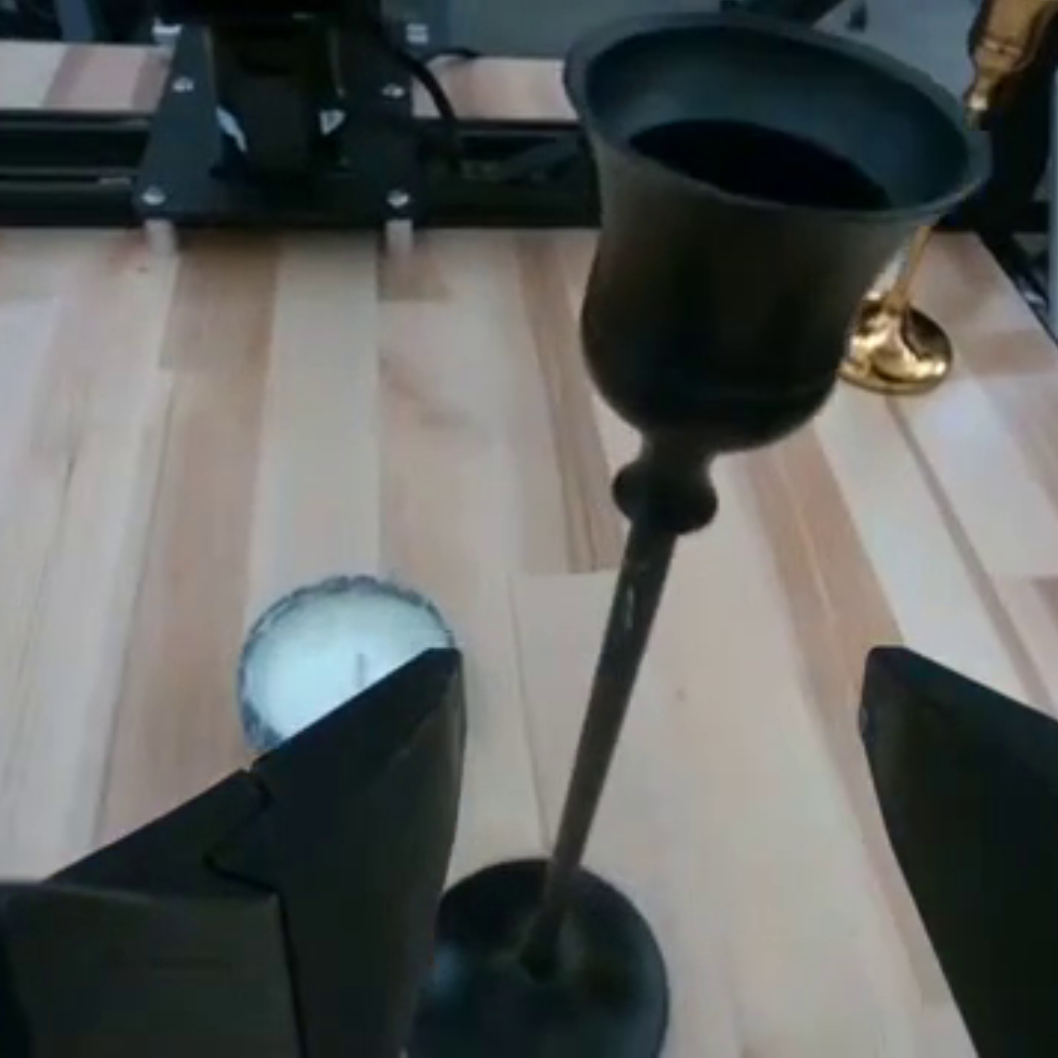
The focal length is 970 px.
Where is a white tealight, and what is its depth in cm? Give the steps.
Location: (343, 631)
Endpoints: (238, 695), (414, 594)
Size in pixels = √((414 - 238)² + (695 - 594)²) = 203 px
Real size ≈ 5.6 cm
Distance from the camera = focal length · real size / size in pixels = 970 · 5.6 / 203 = 26.8 cm
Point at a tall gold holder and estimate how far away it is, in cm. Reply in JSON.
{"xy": [896, 361], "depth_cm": 43.0}
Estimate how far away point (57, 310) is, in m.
0.406
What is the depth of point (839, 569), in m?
0.355
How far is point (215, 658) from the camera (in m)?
0.304
